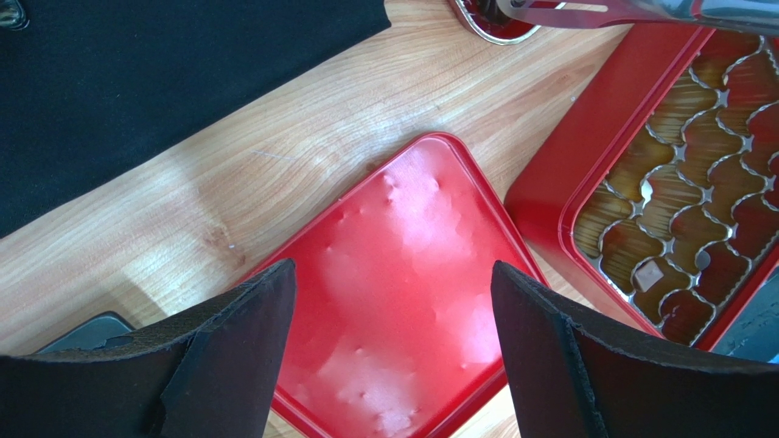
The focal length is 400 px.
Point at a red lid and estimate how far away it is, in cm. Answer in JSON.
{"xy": [393, 365], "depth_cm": 26.6}
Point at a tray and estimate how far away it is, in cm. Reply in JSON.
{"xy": [653, 221], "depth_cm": 27.1}
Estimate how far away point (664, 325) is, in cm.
28.8
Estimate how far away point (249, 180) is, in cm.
20.8
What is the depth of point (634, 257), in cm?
27.1
